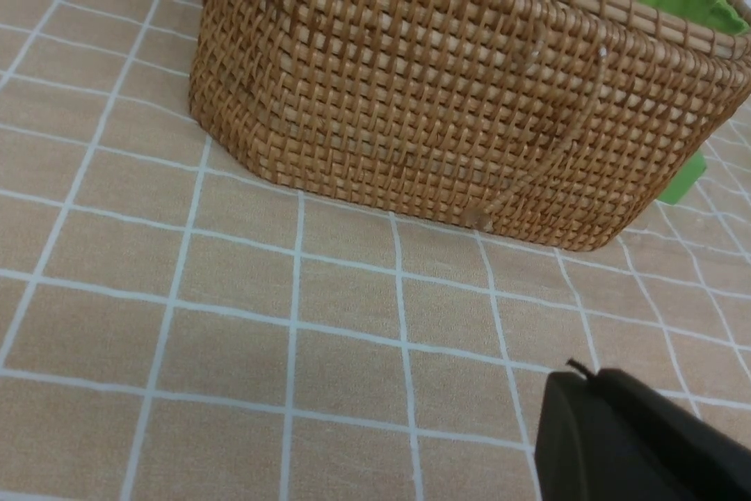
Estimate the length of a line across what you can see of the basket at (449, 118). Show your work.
Real size ≈ 24.4 cm
Opposite edges: (199, 125), (721, 125)
Size in pixels = 721 - 199 = 522 px
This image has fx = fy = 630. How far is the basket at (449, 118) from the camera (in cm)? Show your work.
Distance from the camera = focal length * real size / size in pixels = 630 * 24.4 / 522 = 29.4 cm
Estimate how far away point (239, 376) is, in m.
0.224
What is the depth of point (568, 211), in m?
0.313
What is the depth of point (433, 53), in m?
0.249
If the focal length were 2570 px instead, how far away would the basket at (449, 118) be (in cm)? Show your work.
Distance from the camera = focal length * real size / size in pixels = 2570 * 24.4 / 522 = 120.1 cm
